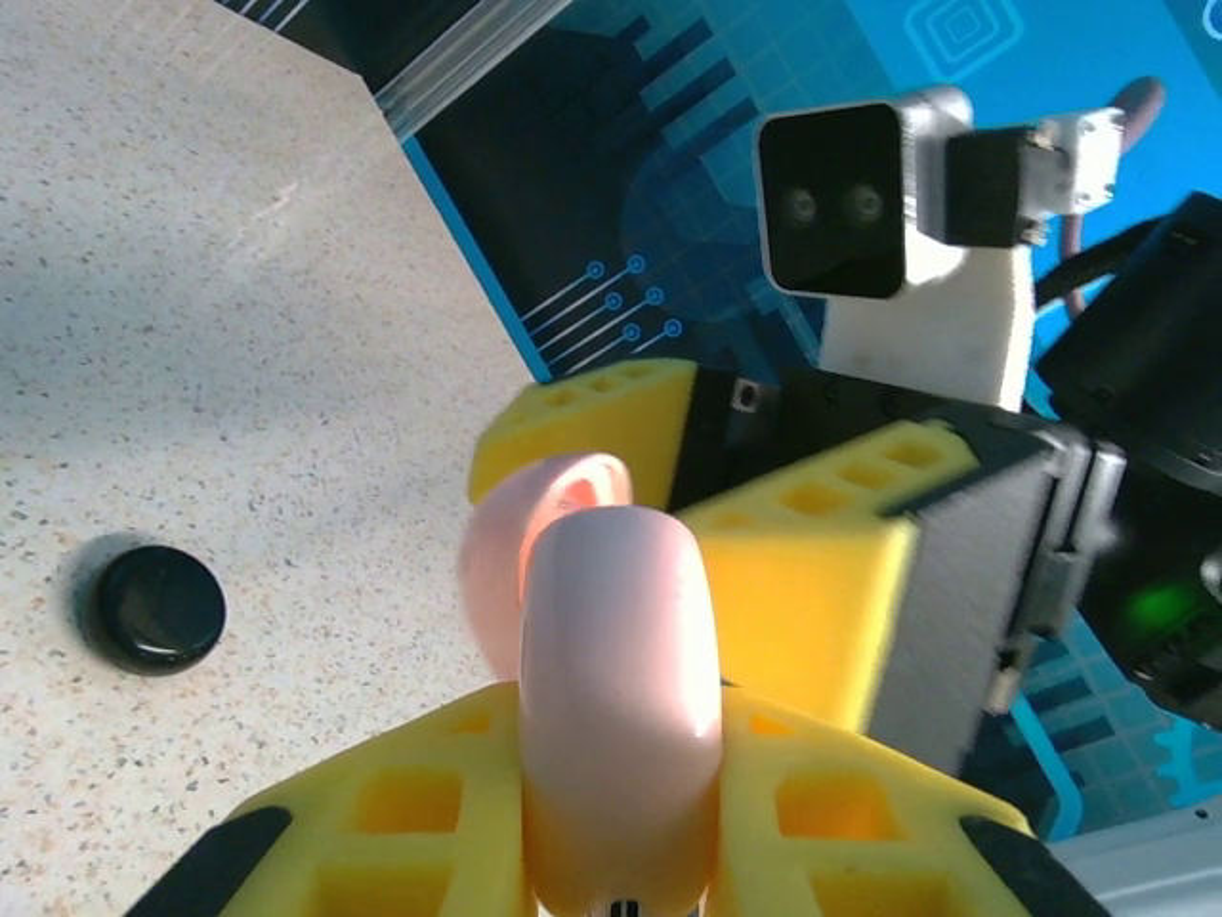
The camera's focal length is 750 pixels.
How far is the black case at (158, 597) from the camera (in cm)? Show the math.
Physical size ≈ 4.7 cm
Opposite edges: (158, 545), (158, 675)
Apparent size = 675 - 545 = 130 px
Depth = focal length · physical size / apparent size = 750 · 4.7 / 130 = 27.1 cm
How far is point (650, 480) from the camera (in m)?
0.18
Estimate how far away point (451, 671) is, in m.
0.41
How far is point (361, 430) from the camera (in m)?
0.45
